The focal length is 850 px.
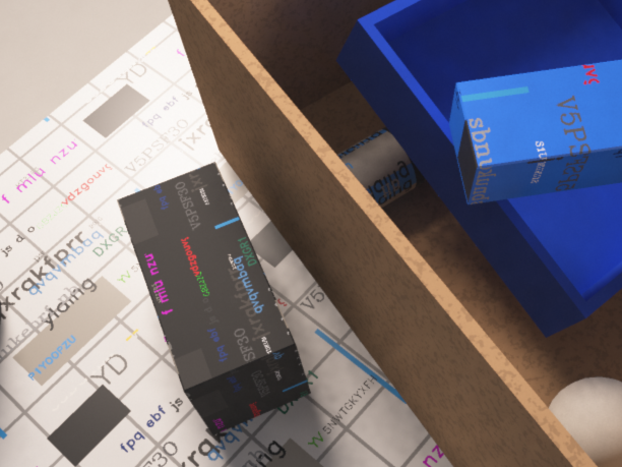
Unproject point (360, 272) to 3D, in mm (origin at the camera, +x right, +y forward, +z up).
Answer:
(24, 413, -19)

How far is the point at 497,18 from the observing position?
0.52 metres

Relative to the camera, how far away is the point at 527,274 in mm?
437

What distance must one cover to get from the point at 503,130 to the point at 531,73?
35mm

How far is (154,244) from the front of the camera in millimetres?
473

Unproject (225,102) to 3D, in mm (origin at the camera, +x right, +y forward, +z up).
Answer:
(-49, 485, 74)

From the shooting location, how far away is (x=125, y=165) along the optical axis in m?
0.59

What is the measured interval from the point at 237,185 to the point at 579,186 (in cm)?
24.2

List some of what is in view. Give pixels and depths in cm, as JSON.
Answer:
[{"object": "ball", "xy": [610, 426], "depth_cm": 40.3}, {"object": "box", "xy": [212, 299], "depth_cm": 45.0}]

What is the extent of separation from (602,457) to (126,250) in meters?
0.32

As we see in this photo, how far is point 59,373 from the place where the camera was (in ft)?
1.70

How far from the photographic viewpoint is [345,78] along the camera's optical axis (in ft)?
1.98

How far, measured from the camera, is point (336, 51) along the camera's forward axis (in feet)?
1.89

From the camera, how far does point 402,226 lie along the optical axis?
54.1 centimetres

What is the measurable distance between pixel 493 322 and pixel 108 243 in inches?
10.00
